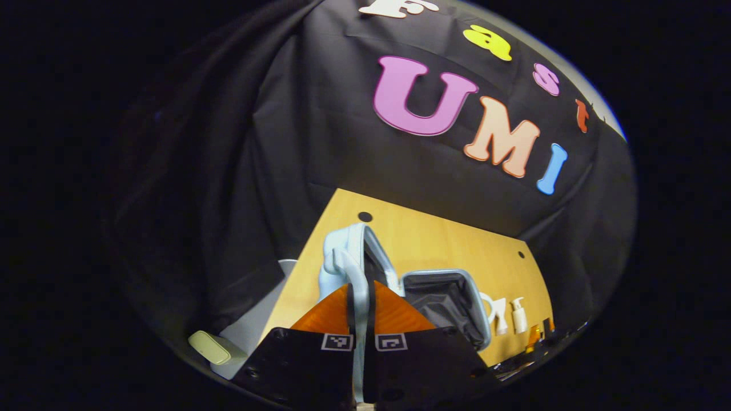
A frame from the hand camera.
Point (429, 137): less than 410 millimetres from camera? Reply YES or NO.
NO
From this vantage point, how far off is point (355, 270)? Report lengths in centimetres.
That's 13.7 centimetres.
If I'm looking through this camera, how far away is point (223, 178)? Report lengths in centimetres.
I'd say 54.9 centimetres.
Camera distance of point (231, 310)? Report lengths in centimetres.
I'd say 72.7 centimetres.
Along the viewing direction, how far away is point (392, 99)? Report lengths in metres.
Estimated at 0.487 metres.
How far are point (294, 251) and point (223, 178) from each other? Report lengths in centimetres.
Estimated: 69.9 centimetres.
